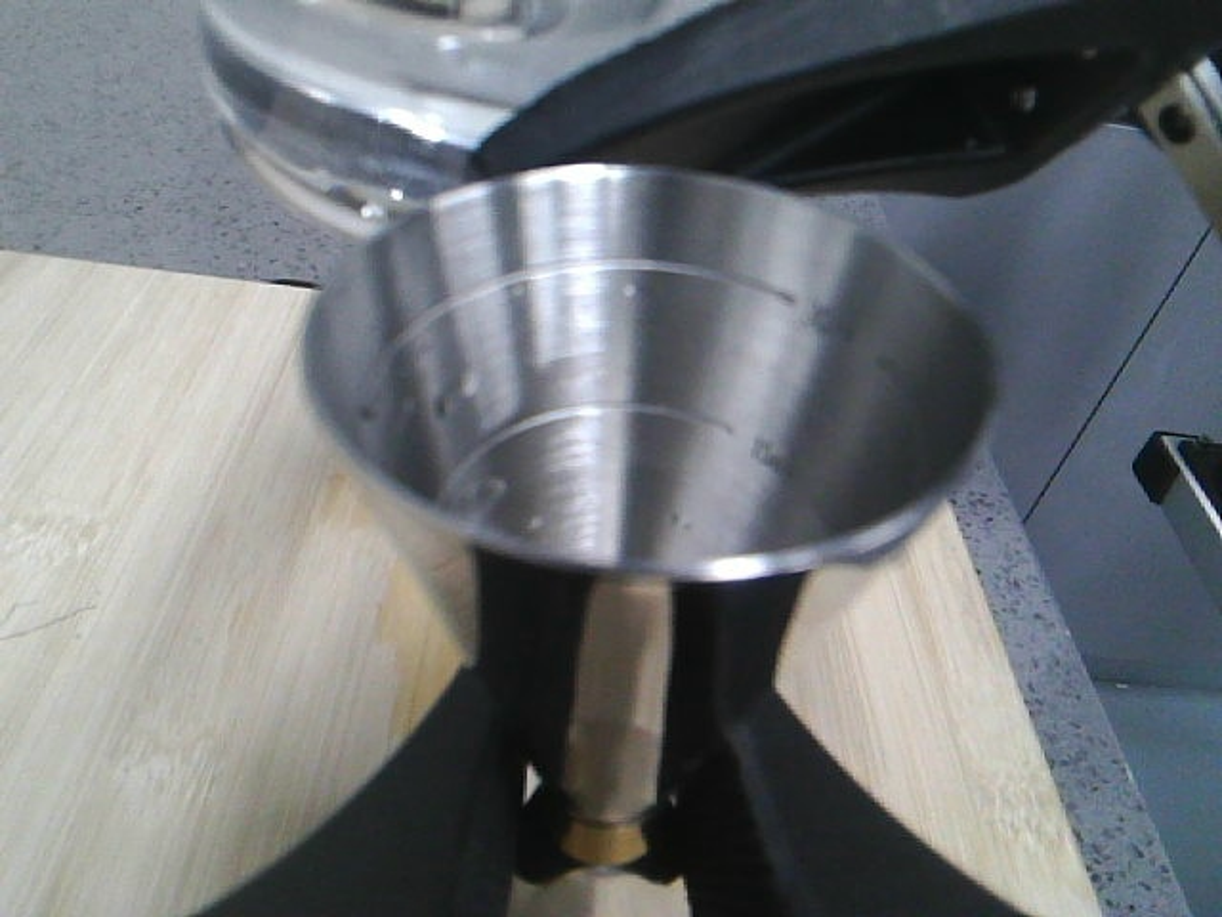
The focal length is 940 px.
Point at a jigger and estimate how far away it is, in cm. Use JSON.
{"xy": [621, 396], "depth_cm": 10.8}
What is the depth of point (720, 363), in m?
0.101
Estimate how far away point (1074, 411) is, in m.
0.899
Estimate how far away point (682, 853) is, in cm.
9.6
